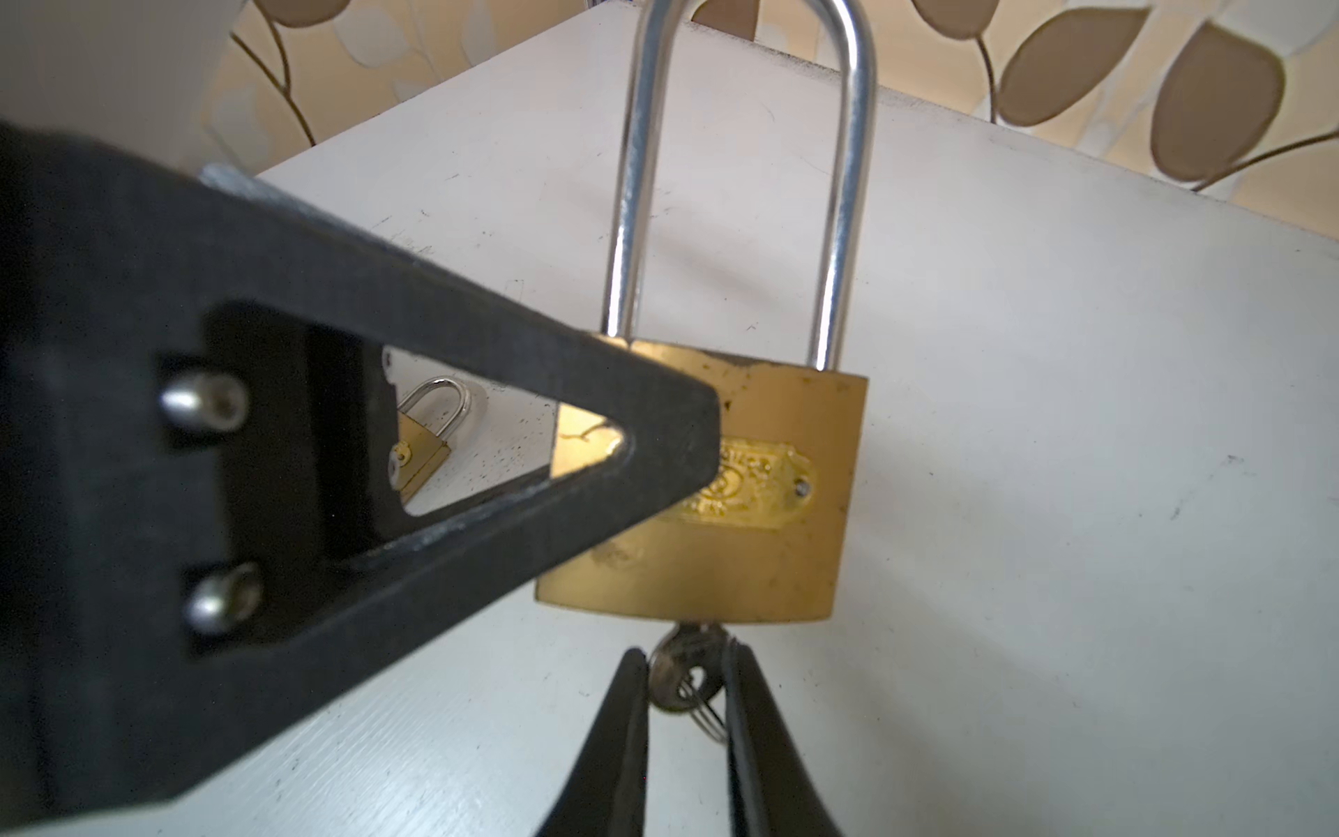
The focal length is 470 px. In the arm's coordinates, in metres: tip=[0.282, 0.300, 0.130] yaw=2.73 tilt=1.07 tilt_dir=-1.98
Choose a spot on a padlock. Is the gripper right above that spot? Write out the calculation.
Padlock: at (736, 556)
Spot straight below the gripper: (680, 674)
Gap right in the image ≈ 0.011 m
Gap up in the image ≈ 0.015 m
Image right, in the arm's axes = (cos(yaw), sin(yaw)) = (cos(2.73), sin(2.73)) = (-0.916, 0.400)
Image up, in the arm's axes = (-sin(yaw), cos(yaw)) = (-0.400, -0.916)
Move = gap right × image right + gap up × image up = 0.011 × (-0.916, 0.400) + 0.015 × (-0.400, -0.916) = (-0.016, -0.009) m
New position = tip + move = (0.282, 0.300) + (-0.016, -0.009) = (0.266, 0.291) m
Length of the move = √((-0.016)² + (-0.009)²) = 0.018 m
Lined up (within 0.02 m)? 0.018 < 0.02, so yes
